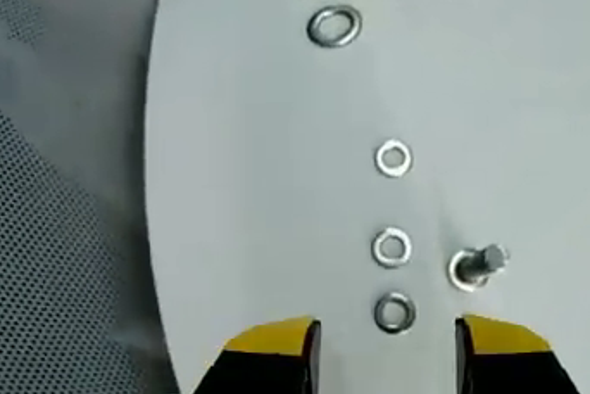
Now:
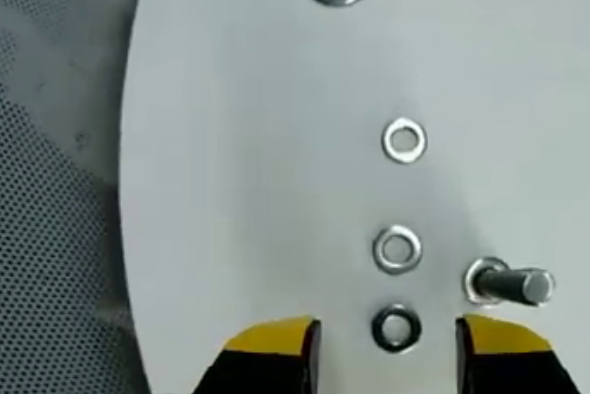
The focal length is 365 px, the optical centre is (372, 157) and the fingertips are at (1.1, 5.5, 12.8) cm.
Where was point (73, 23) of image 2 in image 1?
[78, 58]
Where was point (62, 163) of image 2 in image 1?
[71, 192]
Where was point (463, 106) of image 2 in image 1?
[443, 127]
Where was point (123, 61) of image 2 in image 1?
[141, 99]
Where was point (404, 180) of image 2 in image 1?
[395, 191]
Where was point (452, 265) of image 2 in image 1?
[439, 258]
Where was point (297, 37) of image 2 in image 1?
[295, 74]
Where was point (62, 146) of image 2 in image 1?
[71, 176]
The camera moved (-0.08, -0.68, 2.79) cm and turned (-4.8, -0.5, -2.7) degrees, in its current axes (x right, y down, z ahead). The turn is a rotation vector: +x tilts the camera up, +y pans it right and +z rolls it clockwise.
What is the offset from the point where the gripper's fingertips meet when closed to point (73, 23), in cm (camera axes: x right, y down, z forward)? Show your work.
In image 1: (78, 58)
Lens distortion: too large to triangulate
Depth by eye ≈ 16.6 cm
Right of the camera ≈ -19.6 cm
Down from the camera ≈ -8.8 cm
From the fingertips = (right, down, depth) − fingertips = (-19.6, -8.8, 16.6) − (1.1, 5.5, 12.8) = (-20.7, -14.3, 3.8) cm
Would closing now pinch that exact spot? no
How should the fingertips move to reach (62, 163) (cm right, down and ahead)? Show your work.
In image 1: (71, 192)
Lens distortion: too large to triangulate
Depth by eye ≈ 15.2 cm
Right of the camera ≈ -17.7 cm
Down from the camera ≈ 0.3 cm
From the fingertips = (right, down, depth) − fingertips = (-17.7, 0.3, 15.2) − (1.1, 5.5, 12.8) = (-18.8, -5.2, 2.4) cm
Would closing now pinch that exact spot? no
